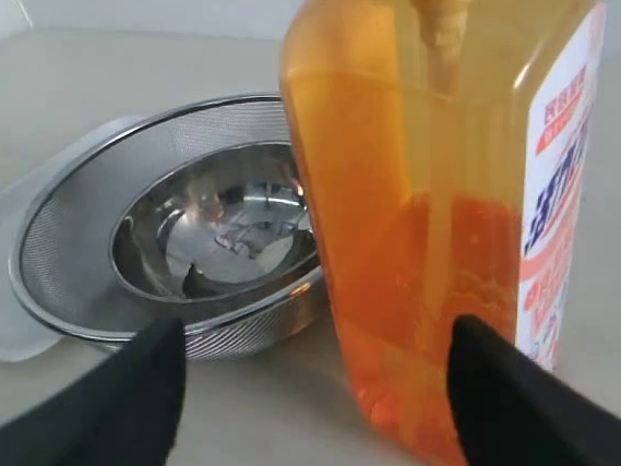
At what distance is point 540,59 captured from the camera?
0.409 ft

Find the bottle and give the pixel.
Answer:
(413, 187)

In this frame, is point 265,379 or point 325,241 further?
point 265,379

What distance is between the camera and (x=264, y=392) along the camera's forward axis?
29.6 cm

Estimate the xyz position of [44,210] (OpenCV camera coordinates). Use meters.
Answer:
(-0.164, -0.014, 0.338)

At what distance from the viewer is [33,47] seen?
2.790ft

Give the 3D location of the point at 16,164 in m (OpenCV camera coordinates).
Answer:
(-0.296, -0.070, 0.553)

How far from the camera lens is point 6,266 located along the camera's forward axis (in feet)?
1.37

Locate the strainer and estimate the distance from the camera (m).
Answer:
[75, 242], 0.345 m

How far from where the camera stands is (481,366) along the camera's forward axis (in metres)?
0.10

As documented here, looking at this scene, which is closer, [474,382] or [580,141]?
[474,382]

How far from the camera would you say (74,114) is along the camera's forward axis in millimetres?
620

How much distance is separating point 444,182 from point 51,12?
3.054ft

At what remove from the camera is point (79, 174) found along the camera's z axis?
361mm

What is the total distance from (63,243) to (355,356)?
0.681ft

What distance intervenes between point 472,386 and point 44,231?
0.30 metres

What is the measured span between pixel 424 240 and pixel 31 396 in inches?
10.71

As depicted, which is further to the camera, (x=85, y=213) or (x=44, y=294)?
(x=85, y=213)

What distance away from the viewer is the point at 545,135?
0.14m
